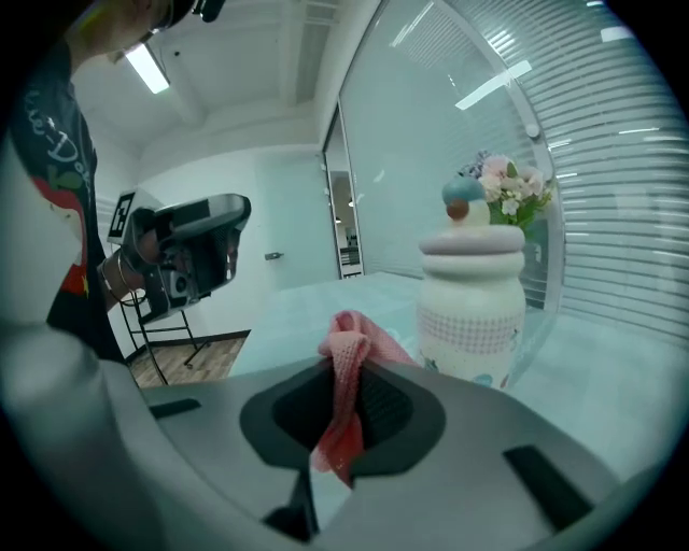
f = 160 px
Of the two, the cloth near (348, 362) and the point at (429, 153), the one nearest the camera is the cloth near (348, 362).
As for the container near (474, 306) and the point at (225, 195), the farther away is the point at (225, 195).
Looking at the point at (235, 189) and the point at (382, 163), what sits nearer the lens is the point at (382, 163).
Looking through the camera, the point at (242, 257) is about 185.1 centimetres away.
Looking through the camera, the point at (233, 250) is about 18.2 centimetres away.
